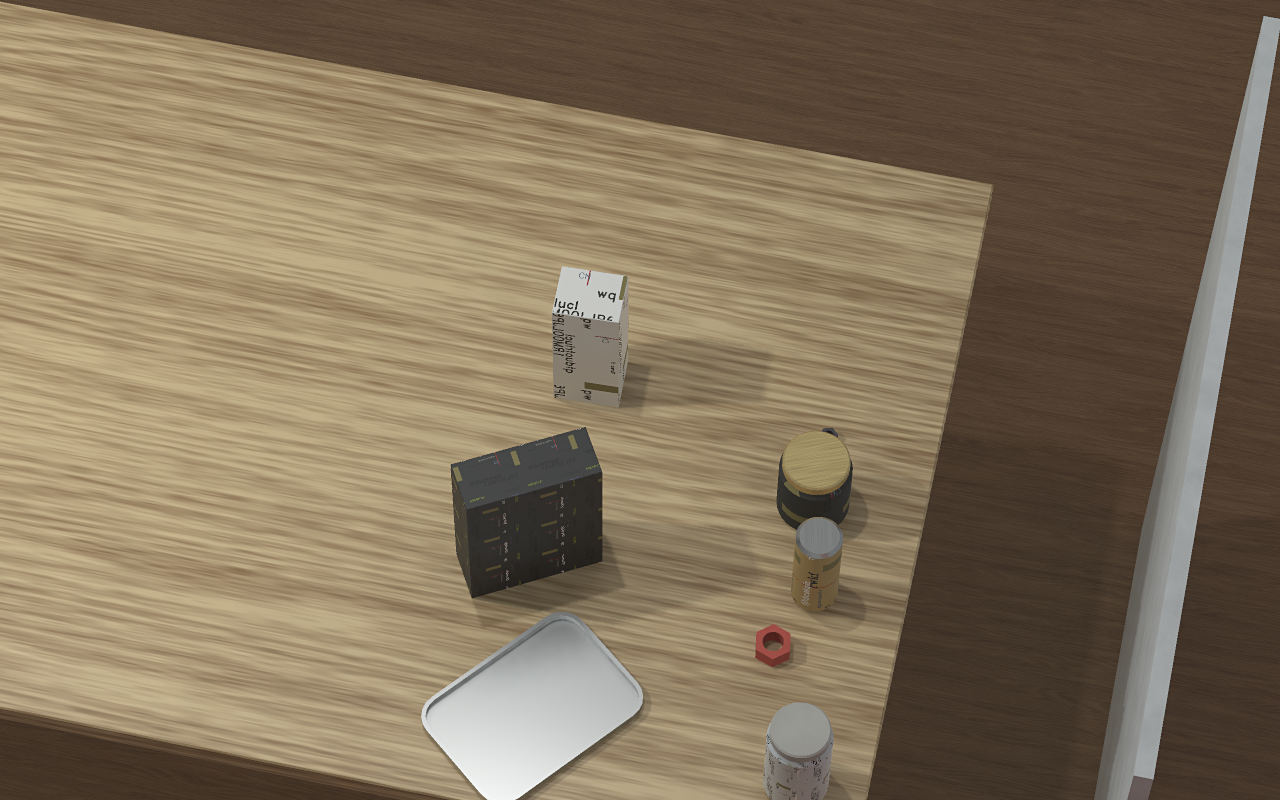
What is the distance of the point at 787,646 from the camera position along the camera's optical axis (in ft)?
14.898

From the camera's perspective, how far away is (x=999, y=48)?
5.940m

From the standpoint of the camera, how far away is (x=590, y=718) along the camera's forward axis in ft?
14.806

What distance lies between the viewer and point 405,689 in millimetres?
4533

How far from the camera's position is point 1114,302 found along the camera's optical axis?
571.9 cm

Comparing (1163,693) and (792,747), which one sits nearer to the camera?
(1163,693)

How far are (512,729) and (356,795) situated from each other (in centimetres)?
86.3

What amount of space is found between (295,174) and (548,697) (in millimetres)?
768

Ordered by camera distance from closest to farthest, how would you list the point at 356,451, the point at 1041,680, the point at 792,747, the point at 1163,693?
the point at 1163,693
the point at 792,747
the point at 356,451
the point at 1041,680

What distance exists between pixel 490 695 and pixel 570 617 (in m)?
0.129

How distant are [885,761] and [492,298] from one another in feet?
3.143

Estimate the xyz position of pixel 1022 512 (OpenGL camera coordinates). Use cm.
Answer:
(52.3, -15.4, -554.6)

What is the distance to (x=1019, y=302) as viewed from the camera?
571.8cm

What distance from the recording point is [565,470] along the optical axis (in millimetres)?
4439

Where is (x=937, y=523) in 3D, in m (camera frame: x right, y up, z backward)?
(0.406, -0.169, -5.536)

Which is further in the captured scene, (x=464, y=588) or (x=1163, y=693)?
(x=464, y=588)

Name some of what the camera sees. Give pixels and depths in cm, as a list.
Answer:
- jar [814, 479]: 455.5 cm
- nut [776, 636]: 455.8 cm

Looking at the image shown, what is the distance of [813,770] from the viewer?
4.371 m
